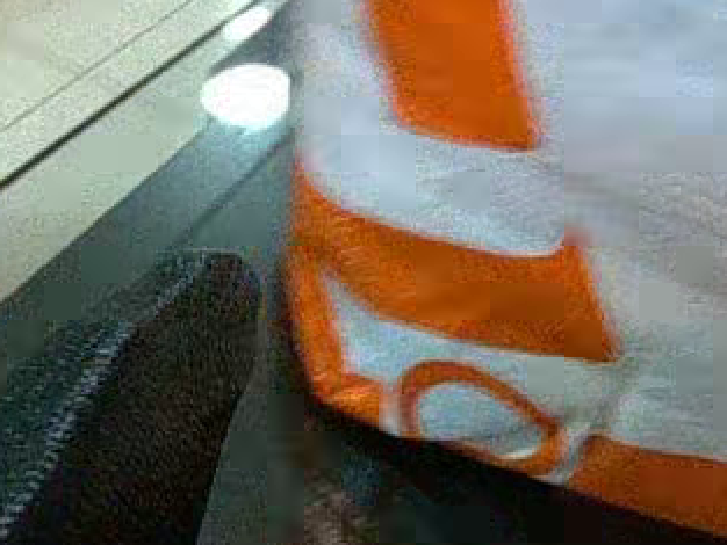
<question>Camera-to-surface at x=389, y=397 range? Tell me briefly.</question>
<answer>299 millimetres or so.</answer>
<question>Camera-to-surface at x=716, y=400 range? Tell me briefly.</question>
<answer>235 millimetres or so.</answer>
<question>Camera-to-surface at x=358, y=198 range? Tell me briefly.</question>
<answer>258 millimetres or so.</answer>
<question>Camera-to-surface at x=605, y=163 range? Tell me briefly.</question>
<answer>207 millimetres or so.</answer>
